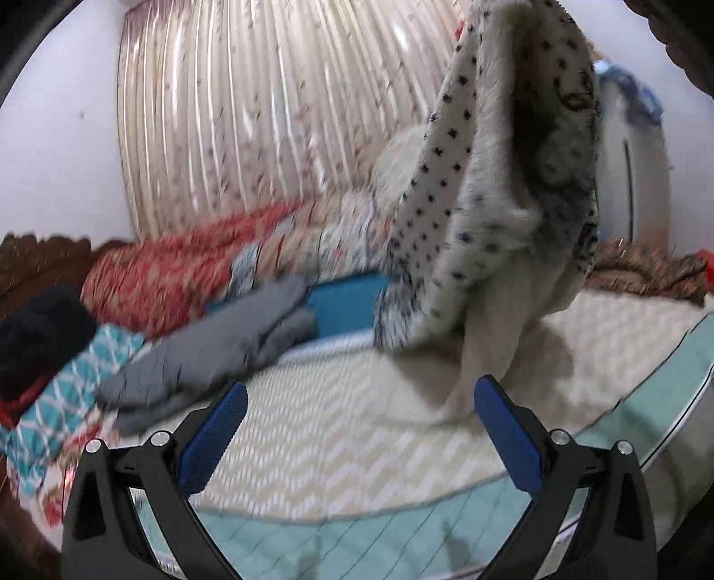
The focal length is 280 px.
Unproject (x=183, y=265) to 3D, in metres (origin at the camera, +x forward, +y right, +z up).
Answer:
(0.926, -0.695, 0.149)

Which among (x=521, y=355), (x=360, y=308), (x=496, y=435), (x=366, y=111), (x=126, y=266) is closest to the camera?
(x=496, y=435)

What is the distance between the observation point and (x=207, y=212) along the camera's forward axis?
1.384m

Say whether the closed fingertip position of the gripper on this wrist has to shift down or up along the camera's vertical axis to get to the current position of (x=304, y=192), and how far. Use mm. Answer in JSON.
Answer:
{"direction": "up", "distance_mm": 632}

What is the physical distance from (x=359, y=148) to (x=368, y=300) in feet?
3.428

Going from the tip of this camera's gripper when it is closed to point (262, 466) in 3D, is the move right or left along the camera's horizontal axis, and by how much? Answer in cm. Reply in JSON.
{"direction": "left", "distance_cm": 11.2}

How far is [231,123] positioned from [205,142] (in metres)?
0.187

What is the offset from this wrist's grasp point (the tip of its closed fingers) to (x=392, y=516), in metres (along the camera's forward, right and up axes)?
(0.059, 0.031, -0.157)

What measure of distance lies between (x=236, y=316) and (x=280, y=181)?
1071 millimetres

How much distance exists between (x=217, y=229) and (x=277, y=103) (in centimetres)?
76.5

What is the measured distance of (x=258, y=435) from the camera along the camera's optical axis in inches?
12.46

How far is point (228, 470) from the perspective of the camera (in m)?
0.262

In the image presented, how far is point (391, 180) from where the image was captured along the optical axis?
3.077 ft

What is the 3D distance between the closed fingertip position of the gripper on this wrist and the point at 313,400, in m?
0.263

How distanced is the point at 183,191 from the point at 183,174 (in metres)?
0.109

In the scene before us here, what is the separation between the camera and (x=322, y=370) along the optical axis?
1.394 feet

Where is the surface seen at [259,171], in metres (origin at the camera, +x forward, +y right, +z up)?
(1.311, -0.540, 0.715)

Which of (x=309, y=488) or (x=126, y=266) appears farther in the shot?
(x=126, y=266)

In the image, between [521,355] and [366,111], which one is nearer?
[521,355]

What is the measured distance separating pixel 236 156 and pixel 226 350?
4.250 ft

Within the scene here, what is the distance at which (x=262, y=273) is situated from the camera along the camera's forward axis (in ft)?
2.844

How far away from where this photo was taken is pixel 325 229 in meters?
0.878

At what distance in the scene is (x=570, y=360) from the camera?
0.282m

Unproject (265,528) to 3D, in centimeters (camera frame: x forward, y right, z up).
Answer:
(19.2, -9.2, -22.4)

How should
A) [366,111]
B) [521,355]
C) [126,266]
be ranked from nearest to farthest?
1. [521,355]
2. [126,266]
3. [366,111]

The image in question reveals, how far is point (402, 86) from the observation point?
3.647 ft

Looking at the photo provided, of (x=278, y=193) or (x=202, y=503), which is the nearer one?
(x=202, y=503)
